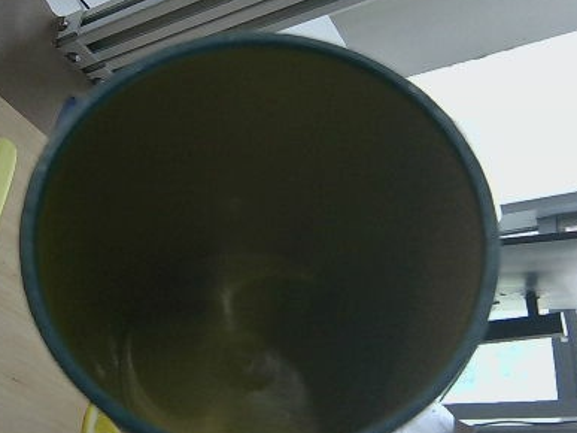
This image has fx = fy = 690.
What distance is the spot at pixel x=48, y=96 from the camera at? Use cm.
51.2 cm.
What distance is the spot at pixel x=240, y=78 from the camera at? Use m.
The spot at pixel x=240, y=78 sits about 0.127 m away.
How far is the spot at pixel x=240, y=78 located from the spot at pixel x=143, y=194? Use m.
roughly 0.034 m
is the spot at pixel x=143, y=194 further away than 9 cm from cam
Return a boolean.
True
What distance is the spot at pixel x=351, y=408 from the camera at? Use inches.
I'd estimate 6.2 in.
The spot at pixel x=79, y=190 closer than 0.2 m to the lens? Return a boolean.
True
